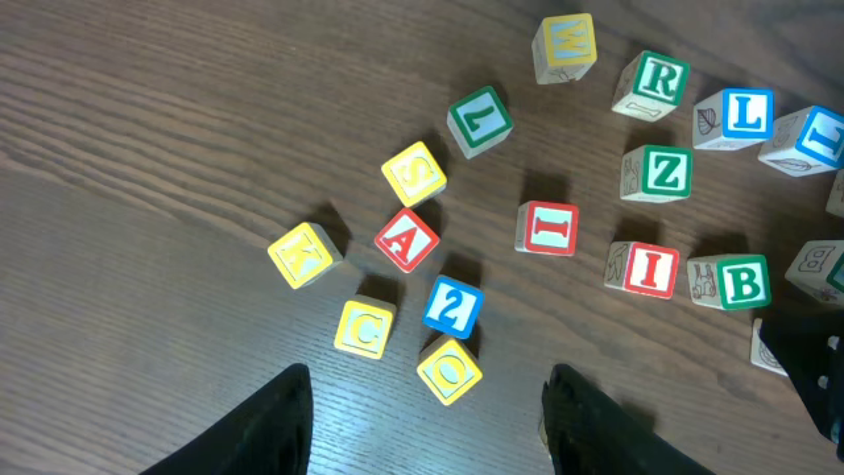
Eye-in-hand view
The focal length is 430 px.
Prompt: Is the yellow cube at pixel (412, 170) over 5 centimetres wide?
[a] No
[b] Yes
Response: a

Prompt: To move the block at pixel (479, 120) onto the spot where the yellow cube at pixel (412, 170) is, which way and how far in camera left/right, up/down and forward/back?
[a] left 4 centimetres, up 3 centimetres, forward 0 centimetres
[b] right 4 centimetres, up 3 centimetres, forward 0 centimetres
[c] right 4 centimetres, down 3 centimetres, forward 0 centimetres
[d] left 4 centimetres, down 3 centimetres, forward 0 centimetres
Response: d

